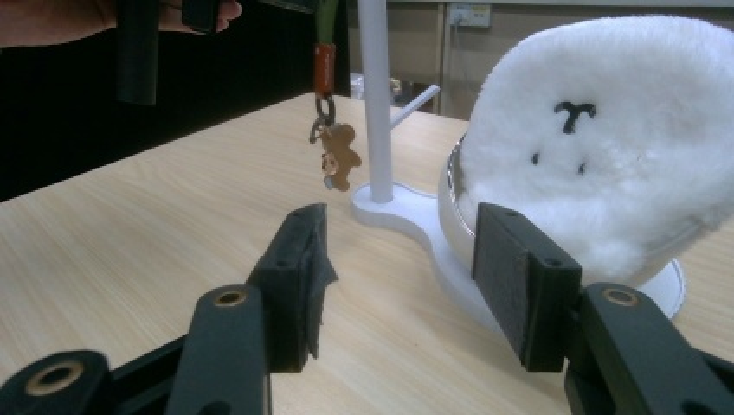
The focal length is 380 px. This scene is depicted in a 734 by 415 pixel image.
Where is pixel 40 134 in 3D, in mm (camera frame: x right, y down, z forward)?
(-701, -158, 803)

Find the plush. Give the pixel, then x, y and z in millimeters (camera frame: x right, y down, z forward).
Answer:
[598,130], at (112, -37, 181)

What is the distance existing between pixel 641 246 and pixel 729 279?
181 millimetres

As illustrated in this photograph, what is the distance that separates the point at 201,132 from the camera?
53.5cm

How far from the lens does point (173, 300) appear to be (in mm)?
268

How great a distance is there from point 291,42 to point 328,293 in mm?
1255

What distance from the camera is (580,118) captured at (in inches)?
7.47

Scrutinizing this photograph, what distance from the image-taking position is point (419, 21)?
60.17 inches

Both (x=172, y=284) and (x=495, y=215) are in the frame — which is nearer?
(x=495, y=215)

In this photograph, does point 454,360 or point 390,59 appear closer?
point 454,360

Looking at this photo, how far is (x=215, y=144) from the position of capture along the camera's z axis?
498 millimetres

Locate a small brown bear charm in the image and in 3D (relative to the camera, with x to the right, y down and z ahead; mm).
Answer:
(338, 156), at (-21, -37, 276)

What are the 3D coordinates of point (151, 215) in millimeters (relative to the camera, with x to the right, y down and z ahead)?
(-207, 8, 361)

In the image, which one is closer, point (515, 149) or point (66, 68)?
point (515, 149)

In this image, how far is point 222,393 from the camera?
47mm

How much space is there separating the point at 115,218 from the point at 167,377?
14.32 inches

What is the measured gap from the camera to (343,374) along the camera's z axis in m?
0.213

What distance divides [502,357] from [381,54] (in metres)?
0.218

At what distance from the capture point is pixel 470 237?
0.678ft
